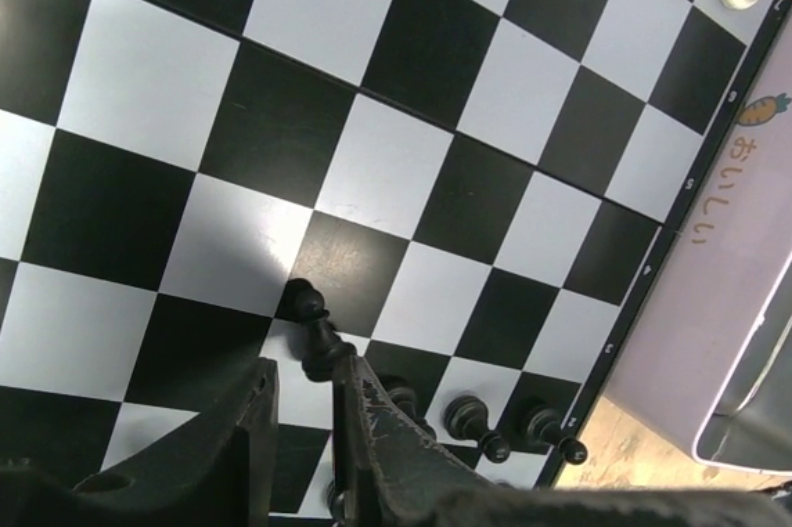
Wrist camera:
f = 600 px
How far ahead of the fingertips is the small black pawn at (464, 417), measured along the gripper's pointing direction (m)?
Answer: 0.015 m.
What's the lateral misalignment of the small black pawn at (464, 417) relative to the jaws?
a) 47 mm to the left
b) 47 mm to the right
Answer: b
